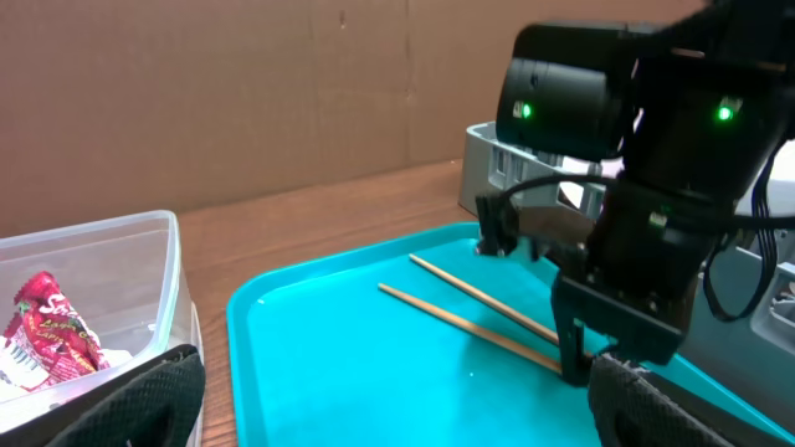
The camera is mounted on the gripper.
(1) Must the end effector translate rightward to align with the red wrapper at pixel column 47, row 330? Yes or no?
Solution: no
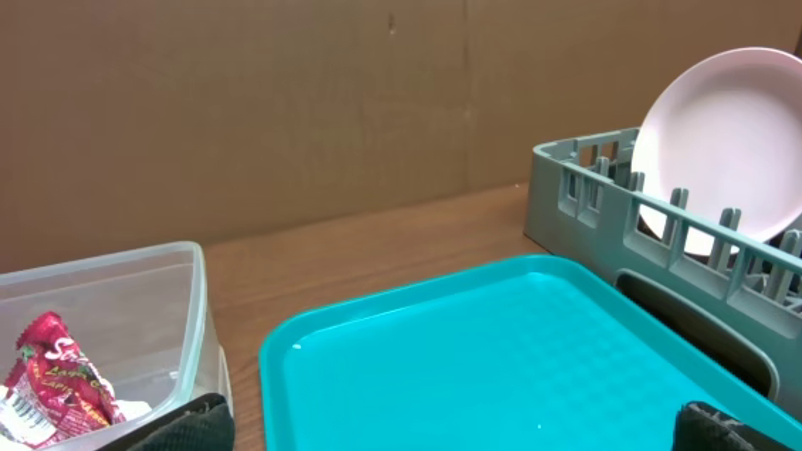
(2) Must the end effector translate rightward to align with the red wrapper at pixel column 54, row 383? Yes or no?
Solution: no
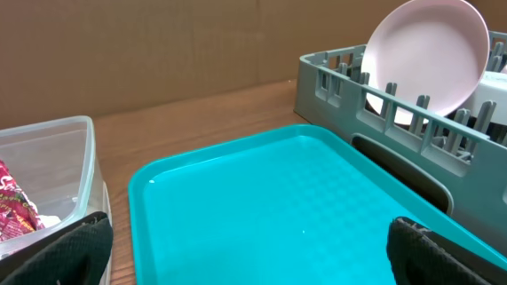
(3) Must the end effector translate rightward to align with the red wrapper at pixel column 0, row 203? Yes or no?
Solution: no
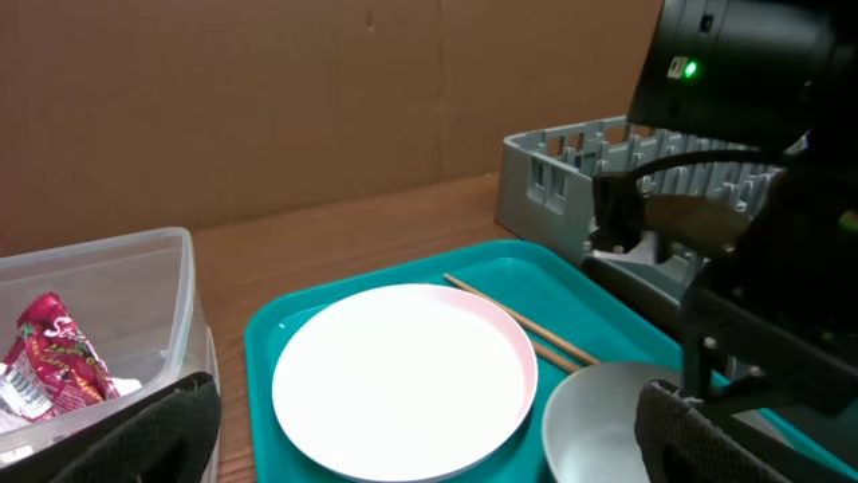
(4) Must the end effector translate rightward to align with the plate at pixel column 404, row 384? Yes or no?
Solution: no
